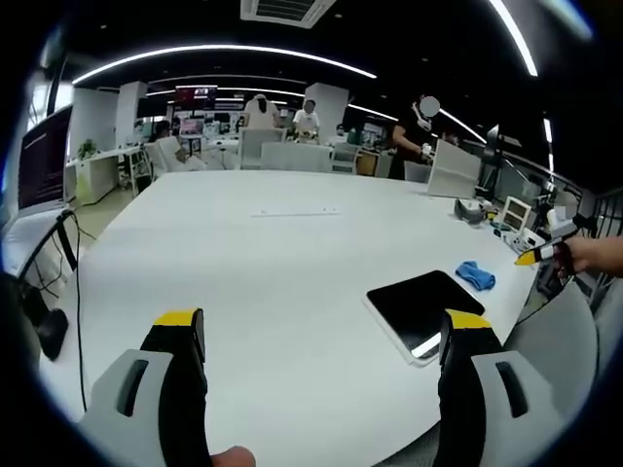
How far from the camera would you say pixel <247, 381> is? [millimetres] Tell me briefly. Estimated at 172 mm.
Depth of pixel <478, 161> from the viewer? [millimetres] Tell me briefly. Estimated at 1280 mm.
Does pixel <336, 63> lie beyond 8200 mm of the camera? No.
